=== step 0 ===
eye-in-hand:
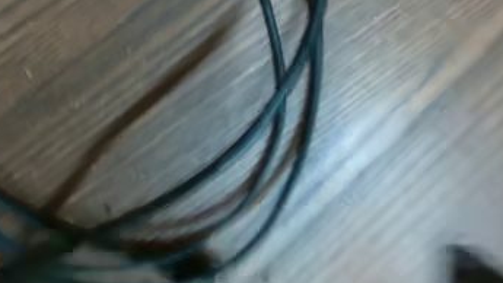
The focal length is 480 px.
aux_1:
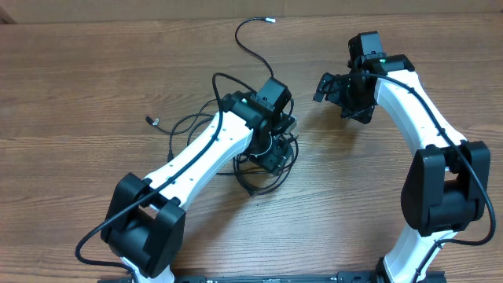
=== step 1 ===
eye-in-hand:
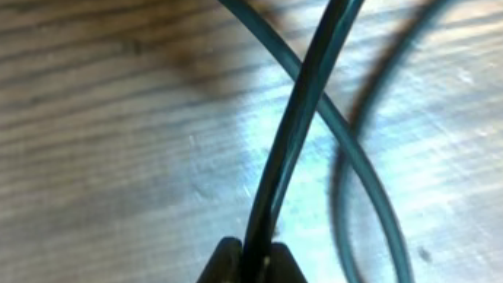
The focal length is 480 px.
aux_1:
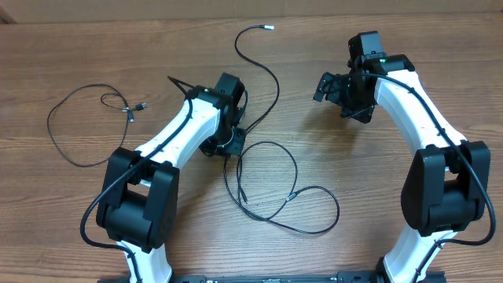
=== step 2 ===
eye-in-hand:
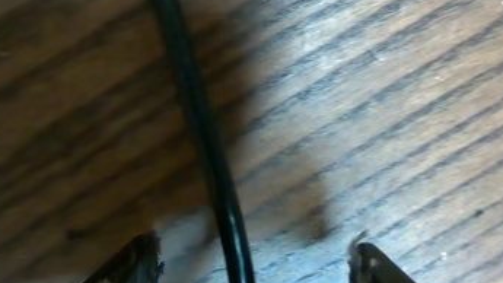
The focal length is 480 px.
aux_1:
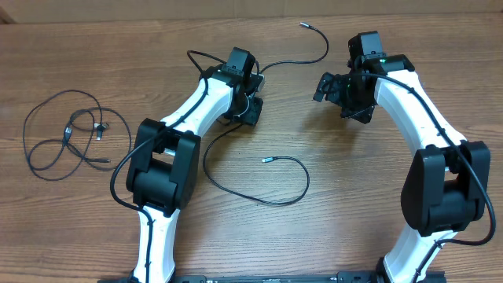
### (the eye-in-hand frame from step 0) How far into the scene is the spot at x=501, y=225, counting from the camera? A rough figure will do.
Measured from the camera, the spot at x=501, y=225 is 9 inches away.

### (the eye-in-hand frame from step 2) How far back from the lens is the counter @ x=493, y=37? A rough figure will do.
The counter @ x=493, y=37 appears at a camera distance of 4 inches.

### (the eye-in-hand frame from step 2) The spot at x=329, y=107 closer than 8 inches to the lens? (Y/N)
Y

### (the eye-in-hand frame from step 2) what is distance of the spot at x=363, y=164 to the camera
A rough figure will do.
The spot at x=363, y=164 has a depth from the camera of 4 inches.

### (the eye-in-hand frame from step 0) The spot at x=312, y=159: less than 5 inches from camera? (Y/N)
N

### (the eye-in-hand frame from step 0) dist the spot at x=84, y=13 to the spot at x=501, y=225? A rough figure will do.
The Euclidean distance from the spot at x=84, y=13 to the spot at x=501, y=225 measures 9 inches.

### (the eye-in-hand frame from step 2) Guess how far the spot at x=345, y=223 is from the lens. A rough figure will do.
Measured from the camera, the spot at x=345, y=223 is 4 inches away.

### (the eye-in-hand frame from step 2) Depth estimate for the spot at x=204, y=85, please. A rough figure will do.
The camera is separated from the spot at x=204, y=85 by 4 inches.

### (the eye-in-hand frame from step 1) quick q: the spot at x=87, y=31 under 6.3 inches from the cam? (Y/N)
Y

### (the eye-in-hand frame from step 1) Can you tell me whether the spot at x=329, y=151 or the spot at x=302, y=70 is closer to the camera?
Looking at the spot at x=329, y=151 and the spot at x=302, y=70, what sits nearer the lens is the spot at x=302, y=70.

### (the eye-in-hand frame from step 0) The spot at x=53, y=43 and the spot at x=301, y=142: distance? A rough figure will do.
From the spot at x=53, y=43 to the spot at x=301, y=142 it is 4 inches.

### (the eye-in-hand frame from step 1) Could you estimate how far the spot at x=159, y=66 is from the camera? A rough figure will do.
The distance from the camera to the spot at x=159, y=66 comes out to 4 inches.

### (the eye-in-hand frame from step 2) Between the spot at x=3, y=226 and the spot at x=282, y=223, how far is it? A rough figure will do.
The distance of the spot at x=282, y=223 from the spot at x=3, y=226 is about 2 inches.

